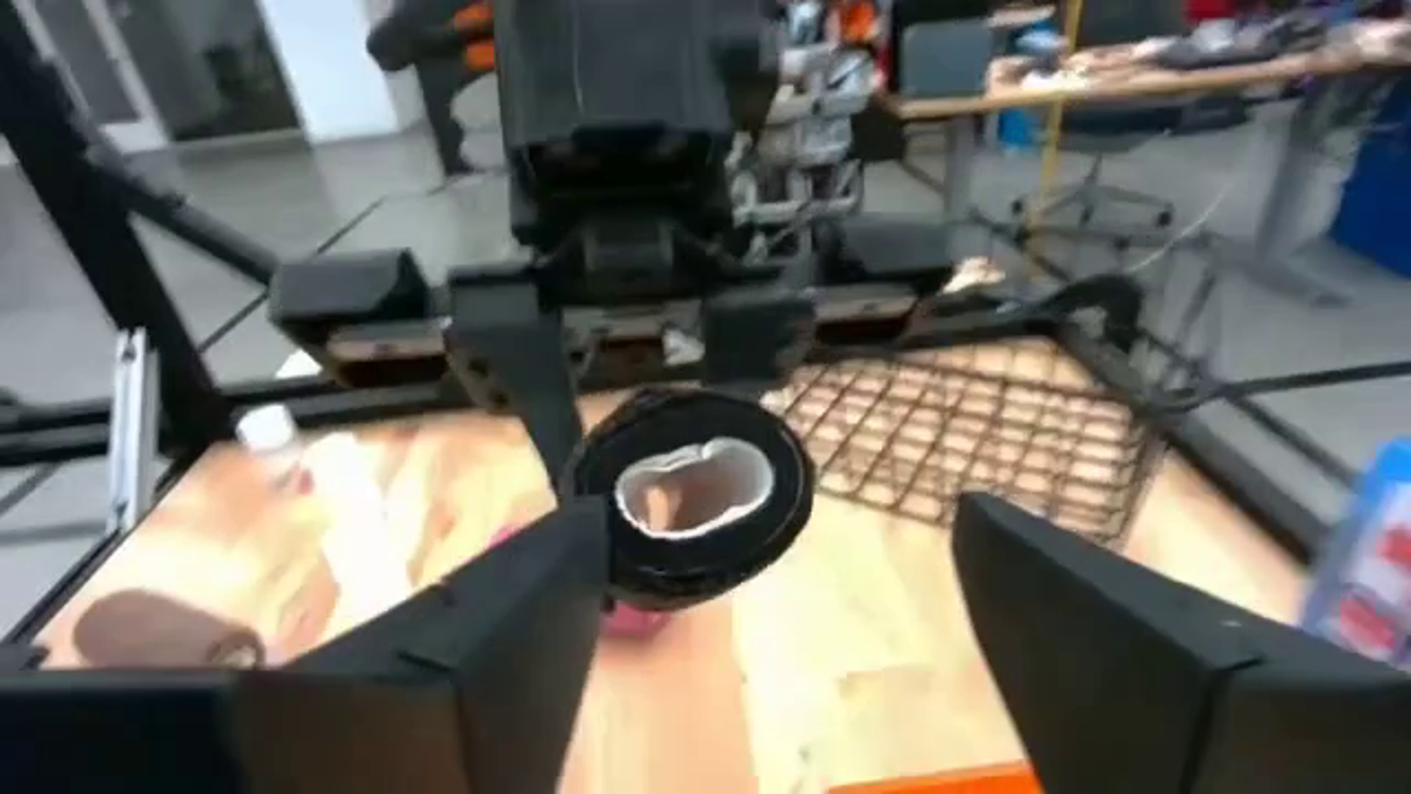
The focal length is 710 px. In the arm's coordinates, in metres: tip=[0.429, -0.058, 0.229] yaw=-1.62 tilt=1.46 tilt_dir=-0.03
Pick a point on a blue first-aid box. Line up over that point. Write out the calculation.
Blue first-aid box: at (1359, 598)
Spot straight below the gripper: below the image
Offset right in the image ≈ 0.223 m
Offset up in the image ≈ 0.118 m
Image right, in the arm's axes = (cos(yaw), sin(yaw)) = (cos(-1.62), sin(-1.62)) = (-0.049, -0.999)
Image up, in the arm's axes = (-sin(yaw), cos(yaw)) = (0.999, -0.049)
Move = offset right × image right + offset up × image up = 0.223 × (-0.049, -0.999) + 0.118 × (0.999, -0.049) = (0.107, -0.229) m
New position = tip + move = (0.429, -0.058) + (0.107, -0.229) = (0.536, -0.287) m
Distance to move = √(0.107² + (-0.229)²) = 0.253 m
Lined up already (within 0.02 m)? 0.253 ≥ 0.02, so no
